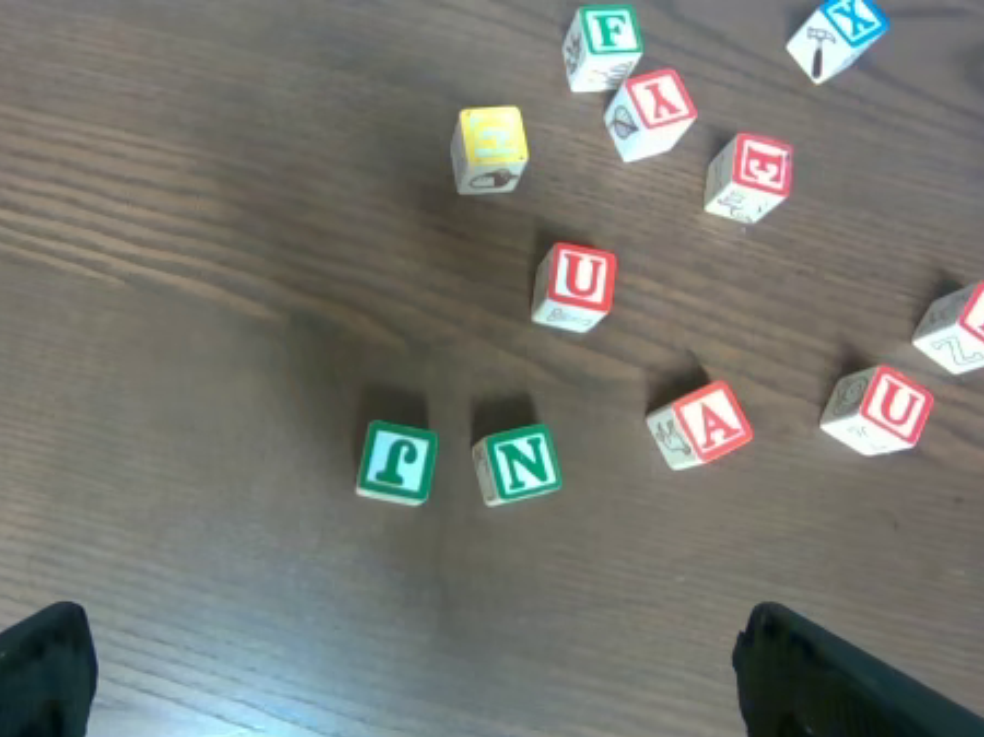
In comparison with the block at pixel [976, 324], is the yellow-topped cube at pixel [488, 151] positioned left or right in the photo?
Options: right | left
=> left
To be placed on the block at pixel [976, 324], does the yellow-topped cube at pixel [488, 151] have to go down or up in the frame?
Options: down | up
=> down
